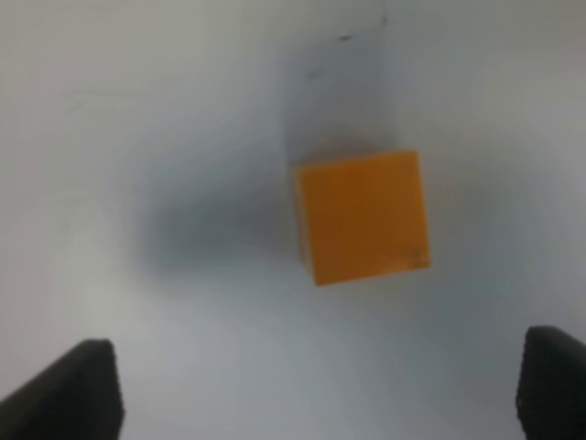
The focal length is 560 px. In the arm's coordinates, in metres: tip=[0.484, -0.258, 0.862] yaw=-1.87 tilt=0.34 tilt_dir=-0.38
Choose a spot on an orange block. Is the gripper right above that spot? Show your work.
Orange block: at (361, 210)
Spot straight below the gripper: (284, 280)
Offset right in the picture ≈ 0.023 m
Offset up in the picture ≈ 0.029 m
Picture right, in the arm's axes = (cos(yaw), sin(yaw)) = (cos(-1.87), sin(-1.87)) = (-0.295, -0.956)
Picture up, in the arm's axes = (-sin(yaw), cos(yaw)) = (0.956, -0.295)
Move = offset right * picture right + offset up * picture up = 0.023 * (-0.295, -0.956) + 0.029 * (0.956, -0.295) = (0.021, -0.031) m
Target = tip + move = (0.484, -0.258) + (0.021, -0.031) = (0.505, -0.289) m
Distance to move = sqrt(0.021^2 + (-0.031)^2) = 0.037 m
Lined up (within 0.02 m)? 0.037 >= 0.02, so no
